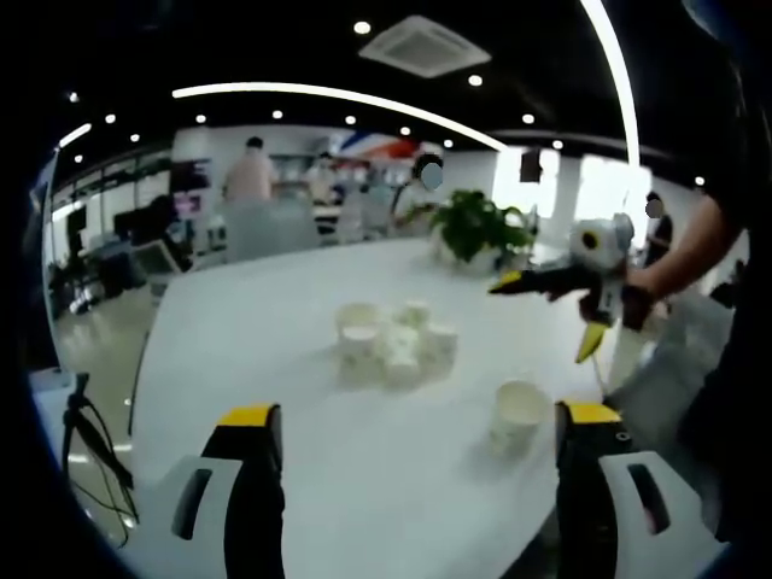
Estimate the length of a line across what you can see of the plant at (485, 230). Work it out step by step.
Physical span ≈ 29.8 cm
Endpoints: (451, 196), (508, 254)
Apparent span = sqrt((508 - 451)^2 + (254 - 196)^2) = 81 px
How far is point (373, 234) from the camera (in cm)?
226.2
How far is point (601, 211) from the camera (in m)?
3.80
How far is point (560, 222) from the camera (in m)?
4.51
